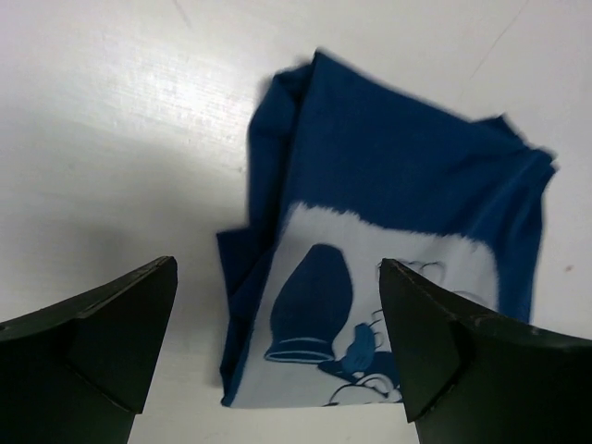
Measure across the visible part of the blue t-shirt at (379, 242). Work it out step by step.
Actual size ~ 20.5 cm
Edges: (352, 404), (404, 96)
Size in pixels = sqrt((404 - 352)**2 + (404 - 96)**2) = 312 px
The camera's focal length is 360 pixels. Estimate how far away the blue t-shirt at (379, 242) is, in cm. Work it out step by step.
Depth = focal length * actual size / size in pixels = 360 * 20.5 / 312 = 23.7 cm
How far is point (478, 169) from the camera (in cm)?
25.6
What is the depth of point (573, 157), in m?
0.314
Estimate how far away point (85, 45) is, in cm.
18.8
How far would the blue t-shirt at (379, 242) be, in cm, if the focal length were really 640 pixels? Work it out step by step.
Depth = focal length * actual size / size in pixels = 640 * 20.5 / 312 = 42.1 cm
